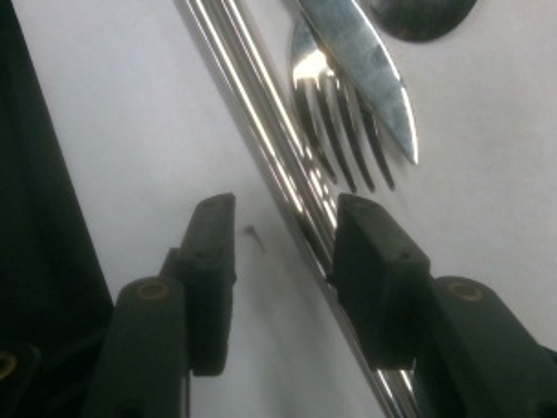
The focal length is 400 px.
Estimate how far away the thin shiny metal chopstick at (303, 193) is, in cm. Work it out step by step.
Actual span ~ 1.3 cm
Opposite edges: (288, 201), (326, 183)
Apparent span = sqrt((326 - 288)**2 + (201 - 183)**2) = 42 px
Depth = focal length * actual span / apparent span = 400 * 1.3 / 42 = 12.4 cm
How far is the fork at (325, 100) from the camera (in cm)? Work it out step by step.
Actual span ~ 5.4 cm
Opposite edges: (293, 35), (370, 189)
Apparent span = sqrt((370 - 293)**2 + (189 - 35)**2) = 172 px
Depth = focal length * actual span / apparent span = 400 * 5.4 / 172 = 12.6 cm
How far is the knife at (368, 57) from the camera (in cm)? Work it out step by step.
Actual span ~ 1.5 cm
Opposite edges: (344, 74), (383, 47)
Apparent span = sqrt((383 - 344)**2 + (74 - 47)**2) = 47 px
Depth = focal length * actual span / apparent span = 400 * 1.5 / 47 = 12.8 cm
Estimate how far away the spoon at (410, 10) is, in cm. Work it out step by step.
Actual span ~ 3.2 cm
Opposite edges: (372, 10), (469, 10)
Apparent span = 469 - 372 = 97 px
Depth = focal length * actual span / apparent span = 400 * 3.2 / 97 = 13.2 cm
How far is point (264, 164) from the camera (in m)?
0.12
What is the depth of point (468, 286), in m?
0.07
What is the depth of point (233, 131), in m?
0.12
